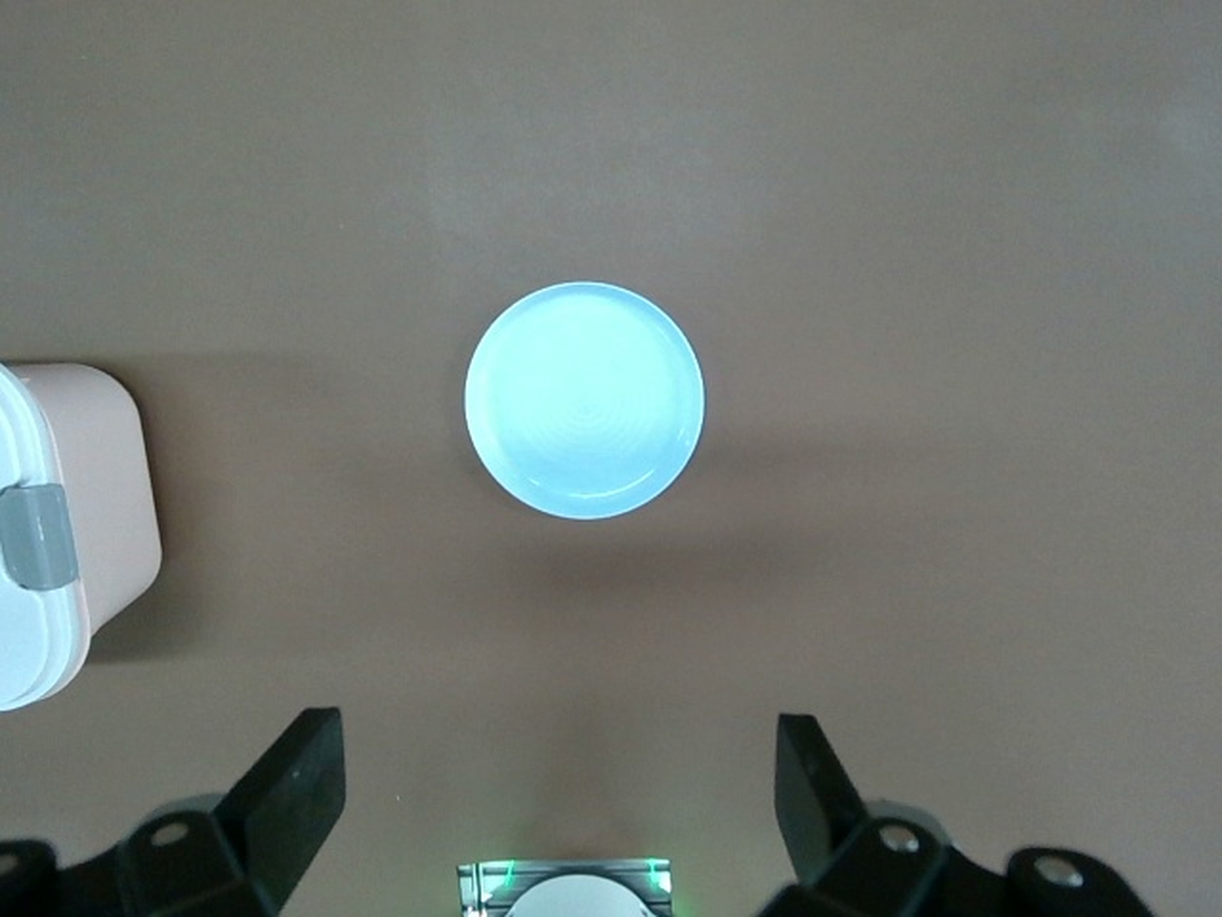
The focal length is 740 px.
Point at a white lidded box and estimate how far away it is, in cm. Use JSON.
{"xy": [60, 535], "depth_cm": 45.3}
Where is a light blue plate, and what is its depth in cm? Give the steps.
Position in the image: (585, 400)
Edges: (464, 401), (705, 401)
Apparent size = 705 − 464 = 241 px
Physical size ≈ 18.6 cm
Distance = focal length × physical size / apparent size = 740 × 18.6 / 241 = 57.1 cm
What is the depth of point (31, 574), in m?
0.447
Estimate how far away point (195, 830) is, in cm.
10.7
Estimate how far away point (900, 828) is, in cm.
10.5
